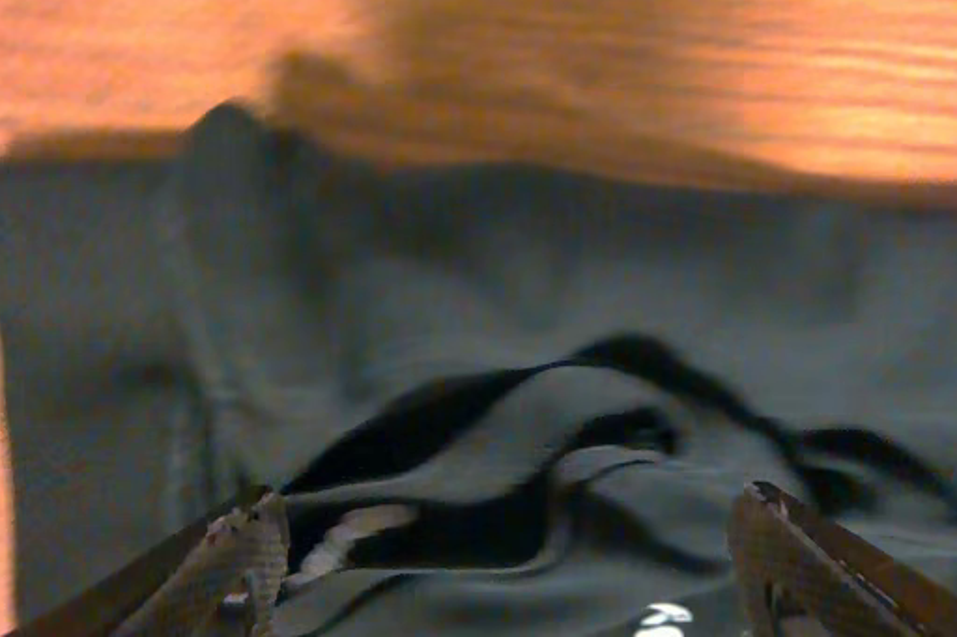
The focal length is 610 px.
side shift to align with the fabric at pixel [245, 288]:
left by 0.078 m
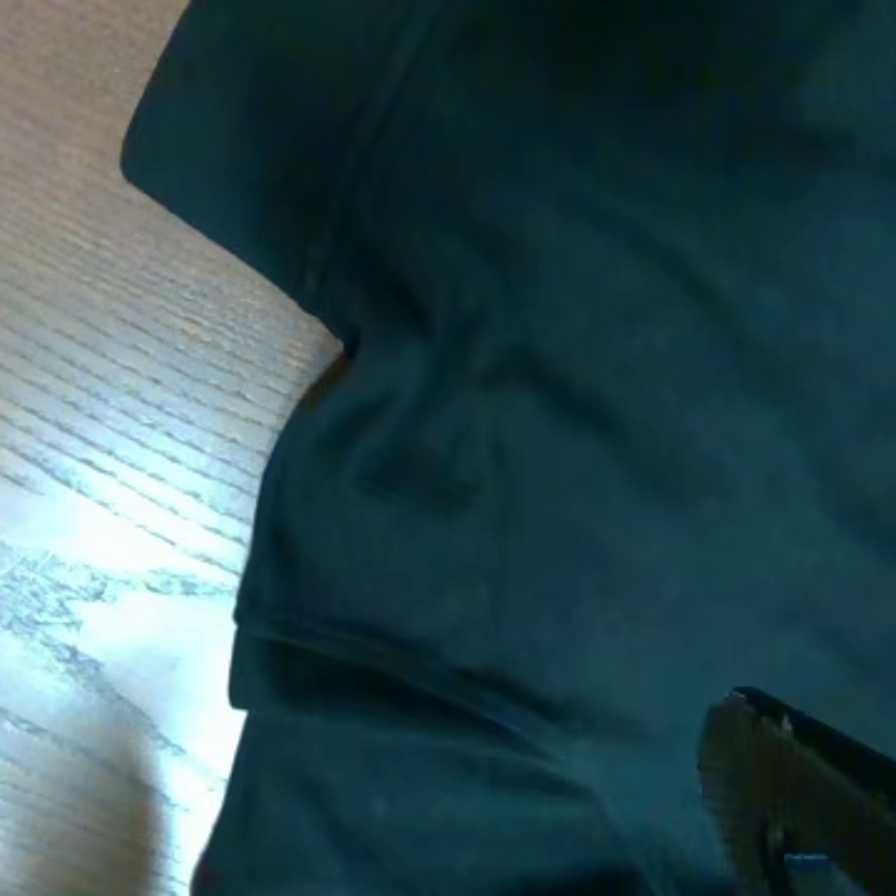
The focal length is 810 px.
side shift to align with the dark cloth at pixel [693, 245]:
right by 0.109 m
